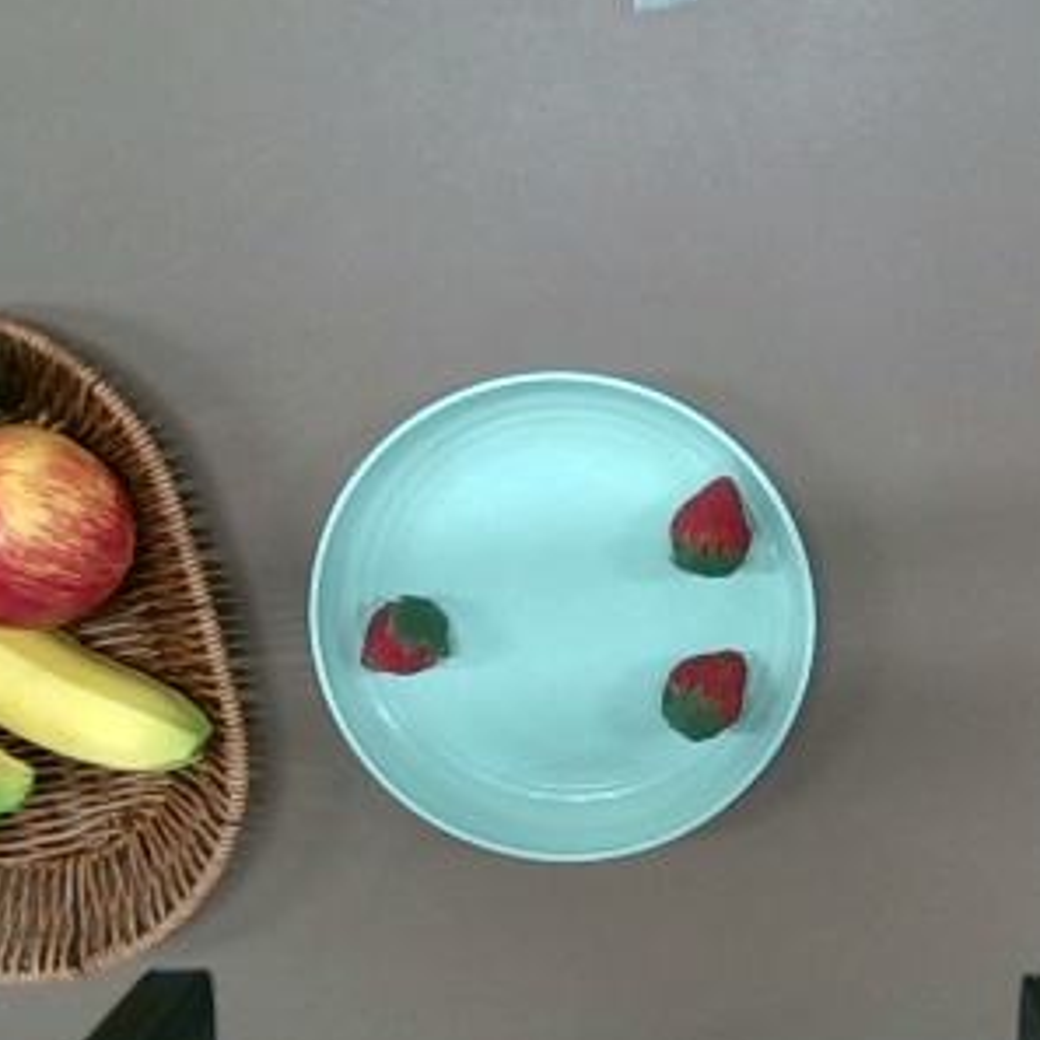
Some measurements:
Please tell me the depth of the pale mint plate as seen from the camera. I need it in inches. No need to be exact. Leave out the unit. 21
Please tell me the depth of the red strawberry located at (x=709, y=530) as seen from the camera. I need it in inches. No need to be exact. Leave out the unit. 20
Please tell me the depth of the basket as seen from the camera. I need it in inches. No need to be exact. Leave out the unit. 22
